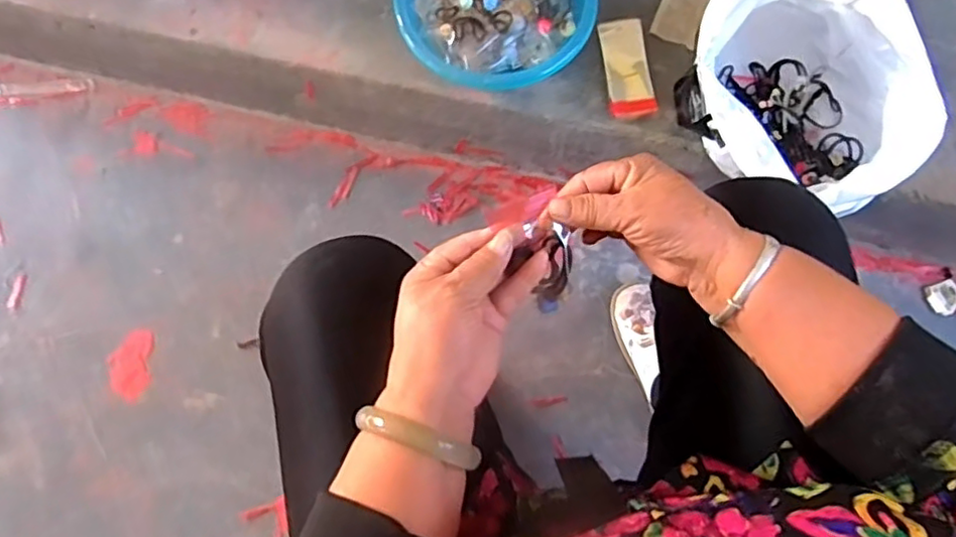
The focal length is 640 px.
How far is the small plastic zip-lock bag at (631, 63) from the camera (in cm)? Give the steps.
Edges: (616, 20), (635, 118)
Actual size ≈ 12.2 cm
Size in pixels = √((635 - 616)² + (118 - 20)²) = 100 px
Depth = focal length × actual size / size in pixels = 640 × 12.2 / 100 = 78.1 cm
